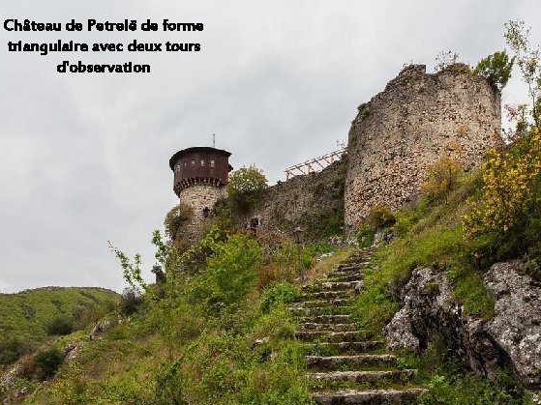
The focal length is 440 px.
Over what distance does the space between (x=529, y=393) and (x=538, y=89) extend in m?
5.49

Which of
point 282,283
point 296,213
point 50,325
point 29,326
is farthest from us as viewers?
point 29,326

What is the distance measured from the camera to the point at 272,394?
590 centimetres

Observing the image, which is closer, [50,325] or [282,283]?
[282,283]

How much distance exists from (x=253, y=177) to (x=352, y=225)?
9.92 metres

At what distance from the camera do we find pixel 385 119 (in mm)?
19599

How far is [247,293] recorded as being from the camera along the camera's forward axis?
13.3 metres

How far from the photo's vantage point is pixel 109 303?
36485 millimetres

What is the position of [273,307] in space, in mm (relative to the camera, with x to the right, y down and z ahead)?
(60, 2429, 10034)

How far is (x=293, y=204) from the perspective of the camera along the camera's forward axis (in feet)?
86.5

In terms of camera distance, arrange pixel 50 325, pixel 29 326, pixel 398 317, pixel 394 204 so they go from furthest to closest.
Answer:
pixel 29 326
pixel 50 325
pixel 394 204
pixel 398 317

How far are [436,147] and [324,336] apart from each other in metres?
12.8

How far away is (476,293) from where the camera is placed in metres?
6.00

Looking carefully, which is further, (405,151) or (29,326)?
(29,326)

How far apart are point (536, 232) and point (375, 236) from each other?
37.4 ft

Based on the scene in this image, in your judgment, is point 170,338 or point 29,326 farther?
point 29,326

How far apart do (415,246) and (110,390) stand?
6.31 meters

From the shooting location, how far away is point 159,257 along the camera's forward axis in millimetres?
6646

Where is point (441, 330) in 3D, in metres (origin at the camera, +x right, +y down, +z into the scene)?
(2.47, 1.85, 6.45)

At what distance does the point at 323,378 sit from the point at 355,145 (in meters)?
15.9

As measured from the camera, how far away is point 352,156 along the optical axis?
21.2 m

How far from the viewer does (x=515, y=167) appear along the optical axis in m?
6.70

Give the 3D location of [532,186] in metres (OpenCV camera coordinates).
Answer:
(3.53, -0.22, 6.15)
